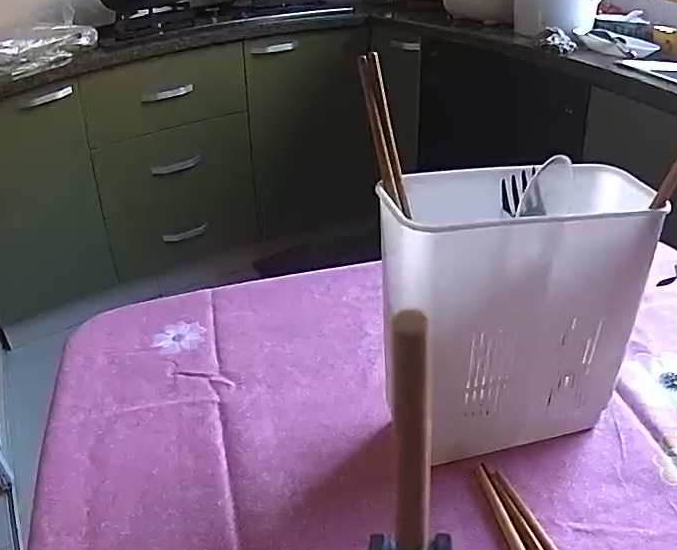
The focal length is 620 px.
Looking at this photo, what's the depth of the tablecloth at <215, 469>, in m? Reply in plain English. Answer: About 0.35 meters from the camera.
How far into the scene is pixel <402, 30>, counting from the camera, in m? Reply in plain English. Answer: It's roughly 1.65 meters from the lens.
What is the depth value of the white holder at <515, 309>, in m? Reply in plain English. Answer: Maybe 0.29 meters.
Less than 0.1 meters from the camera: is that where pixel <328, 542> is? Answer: no
